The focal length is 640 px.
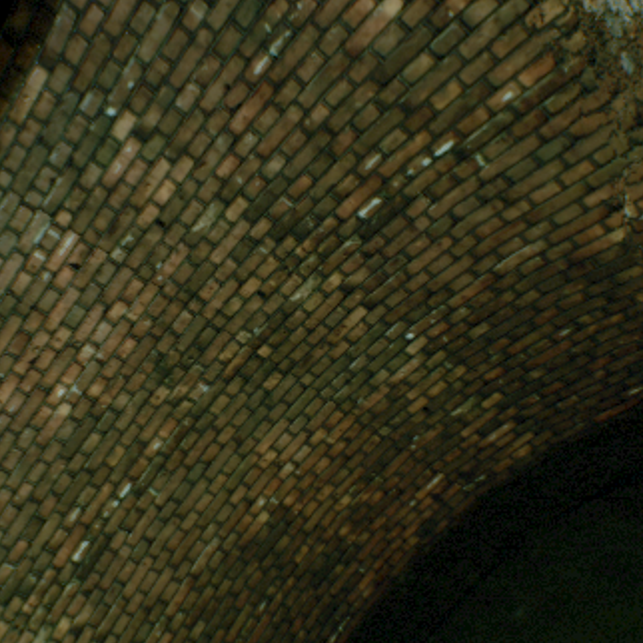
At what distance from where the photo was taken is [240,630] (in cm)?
485

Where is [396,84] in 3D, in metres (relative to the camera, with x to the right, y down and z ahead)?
(0.35, -1.10, 3.09)

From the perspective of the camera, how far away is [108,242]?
3.78 m

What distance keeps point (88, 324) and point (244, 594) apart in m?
2.43

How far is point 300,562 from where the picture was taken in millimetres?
4919

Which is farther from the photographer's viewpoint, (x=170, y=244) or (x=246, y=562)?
(x=246, y=562)

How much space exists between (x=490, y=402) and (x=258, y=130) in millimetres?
2434

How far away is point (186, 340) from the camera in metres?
4.12

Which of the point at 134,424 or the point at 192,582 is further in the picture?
the point at 192,582

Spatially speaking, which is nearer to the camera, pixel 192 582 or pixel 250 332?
pixel 250 332

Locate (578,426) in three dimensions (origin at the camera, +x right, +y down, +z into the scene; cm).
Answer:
(182, 76, 456)

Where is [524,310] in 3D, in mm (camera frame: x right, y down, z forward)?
(1229, -54, 3939)

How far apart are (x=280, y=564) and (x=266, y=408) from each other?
1.37m

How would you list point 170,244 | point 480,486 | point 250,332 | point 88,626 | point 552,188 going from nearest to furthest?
point 552,188 < point 170,244 < point 250,332 < point 88,626 < point 480,486

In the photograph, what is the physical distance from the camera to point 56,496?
4261mm

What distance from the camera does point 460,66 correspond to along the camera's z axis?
2953mm

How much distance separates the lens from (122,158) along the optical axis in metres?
3.52

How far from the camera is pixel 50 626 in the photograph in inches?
169

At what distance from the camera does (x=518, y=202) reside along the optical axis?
11.2 feet

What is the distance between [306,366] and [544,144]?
2.00 meters

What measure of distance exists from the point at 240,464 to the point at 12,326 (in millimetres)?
1789

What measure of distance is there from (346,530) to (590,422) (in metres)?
1.98

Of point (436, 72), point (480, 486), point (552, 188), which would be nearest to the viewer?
point (436, 72)
